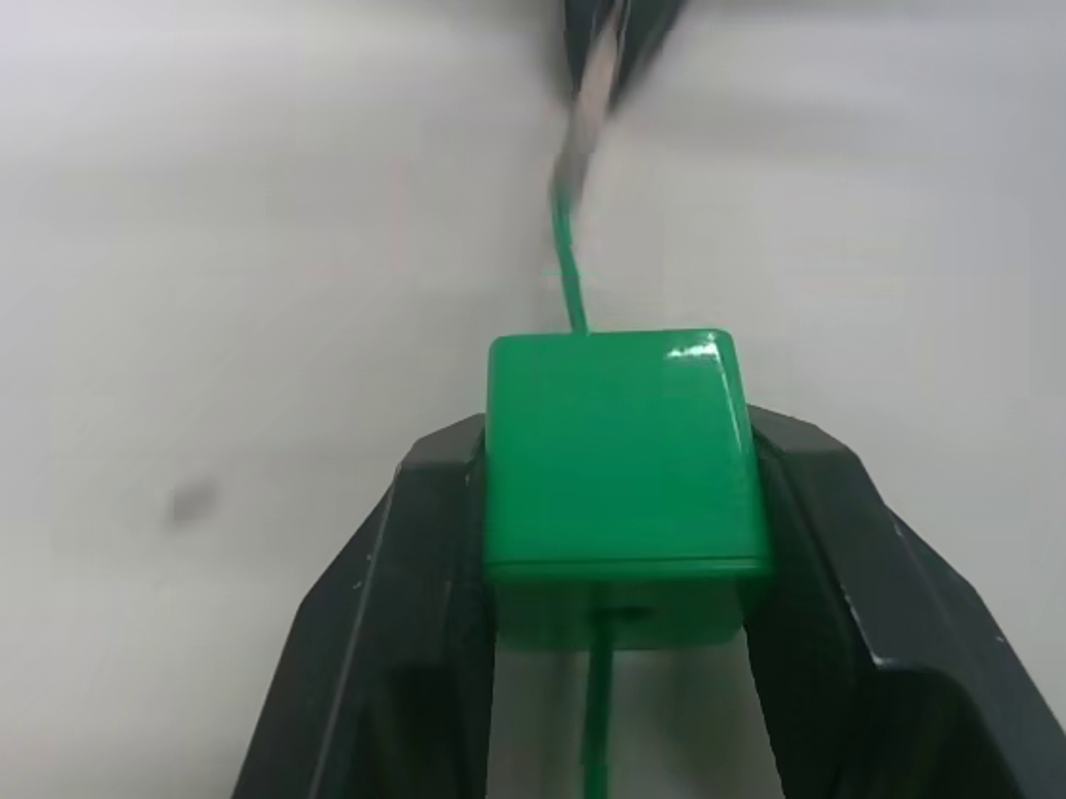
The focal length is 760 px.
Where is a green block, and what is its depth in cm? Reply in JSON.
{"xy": [623, 499], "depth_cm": 7.4}
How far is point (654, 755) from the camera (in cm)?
8.6
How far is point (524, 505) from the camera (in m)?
0.07
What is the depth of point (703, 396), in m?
0.08
